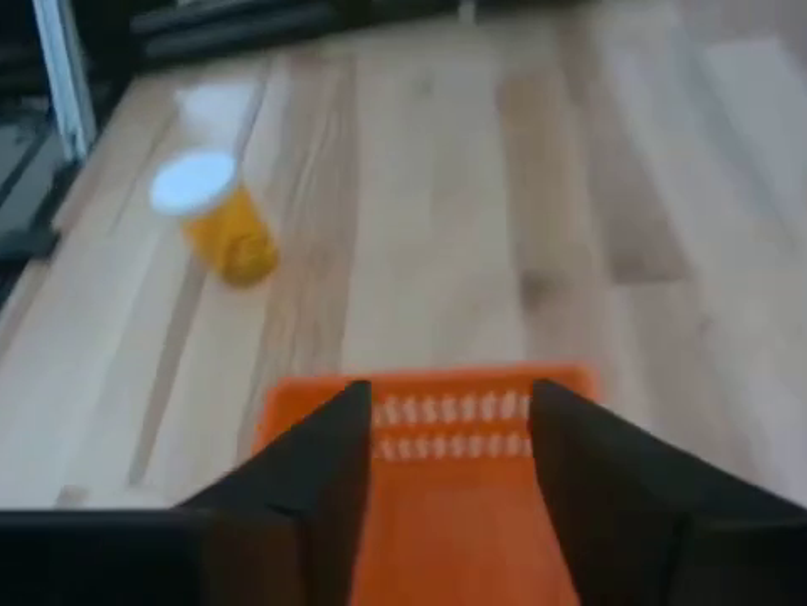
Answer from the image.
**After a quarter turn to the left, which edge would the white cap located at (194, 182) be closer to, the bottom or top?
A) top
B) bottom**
B

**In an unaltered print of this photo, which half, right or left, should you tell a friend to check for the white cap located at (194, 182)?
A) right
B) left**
B

